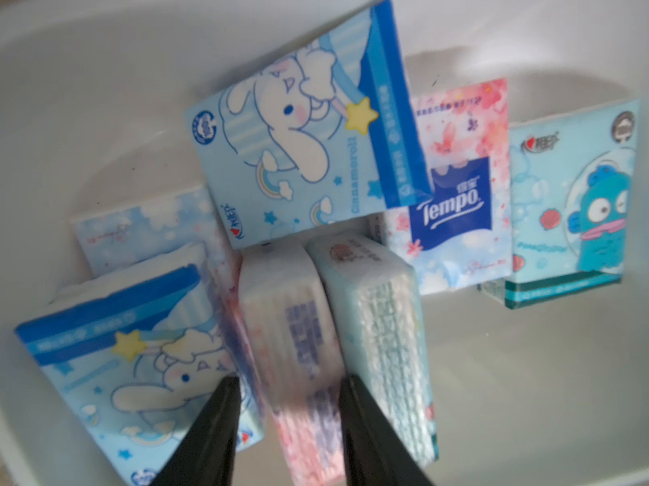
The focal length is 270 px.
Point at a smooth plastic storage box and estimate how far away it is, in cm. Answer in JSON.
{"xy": [546, 402], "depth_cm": 12.1}
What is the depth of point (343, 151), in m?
0.083
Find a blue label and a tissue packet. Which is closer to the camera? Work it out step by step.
Blue label: at (456, 213), depth ~ 10.6 cm
Tissue packet: at (305, 137), depth ~ 8.6 cm
Depths: 8.6 < 10.6
Closer: tissue packet
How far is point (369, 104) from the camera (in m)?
0.078
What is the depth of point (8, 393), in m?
0.075
